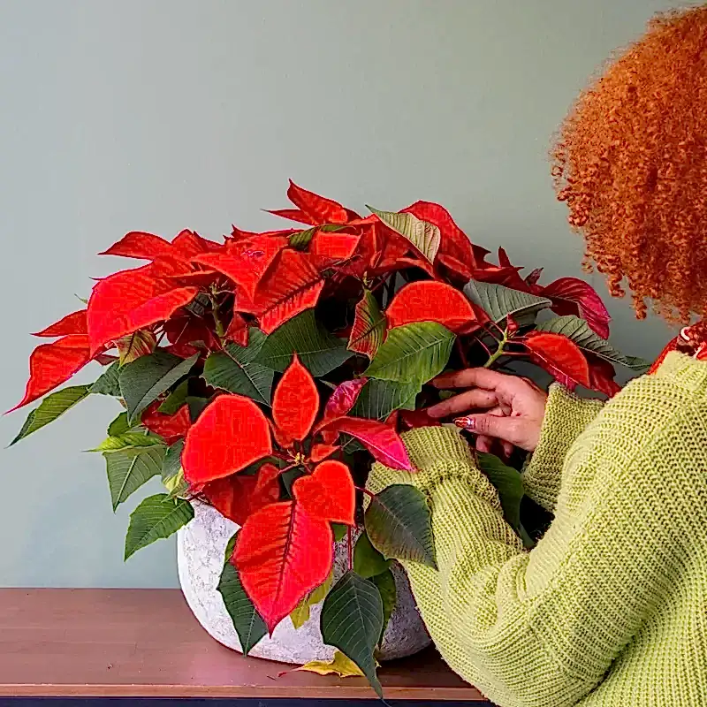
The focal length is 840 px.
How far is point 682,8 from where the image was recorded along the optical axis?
1.04 metres

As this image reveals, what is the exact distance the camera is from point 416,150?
1.06m

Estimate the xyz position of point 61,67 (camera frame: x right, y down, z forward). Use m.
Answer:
(-0.36, -0.35, 1.03)

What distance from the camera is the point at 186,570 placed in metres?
0.87

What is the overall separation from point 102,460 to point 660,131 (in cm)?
80

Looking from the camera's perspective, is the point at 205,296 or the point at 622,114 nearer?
the point at 622,114

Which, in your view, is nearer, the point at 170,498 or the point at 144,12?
the point at 170,498

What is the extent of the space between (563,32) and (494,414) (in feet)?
1.77

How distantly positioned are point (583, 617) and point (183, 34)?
2.67ft

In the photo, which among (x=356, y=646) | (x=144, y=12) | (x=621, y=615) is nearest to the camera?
(x=621, y=615)

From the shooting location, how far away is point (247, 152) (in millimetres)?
1056

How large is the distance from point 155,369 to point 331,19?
0.53 m

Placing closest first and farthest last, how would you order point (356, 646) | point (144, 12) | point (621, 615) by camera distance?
point (621, 615)
point (356, 646)
point (144, 12)

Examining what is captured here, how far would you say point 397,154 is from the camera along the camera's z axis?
1.06 metres

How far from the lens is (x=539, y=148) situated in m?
1.07

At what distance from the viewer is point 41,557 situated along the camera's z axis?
111 cm

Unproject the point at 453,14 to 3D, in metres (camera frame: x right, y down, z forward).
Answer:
(0.12, -0.42, 1.04)

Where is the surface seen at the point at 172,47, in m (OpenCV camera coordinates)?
(-0.22, -0.38, 1.03)

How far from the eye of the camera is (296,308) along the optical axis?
2.35 feet

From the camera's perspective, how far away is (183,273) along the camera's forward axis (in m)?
0.76

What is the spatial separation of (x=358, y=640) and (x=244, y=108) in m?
0.66

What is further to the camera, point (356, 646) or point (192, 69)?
point (192, 69)

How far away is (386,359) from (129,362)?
0.24m
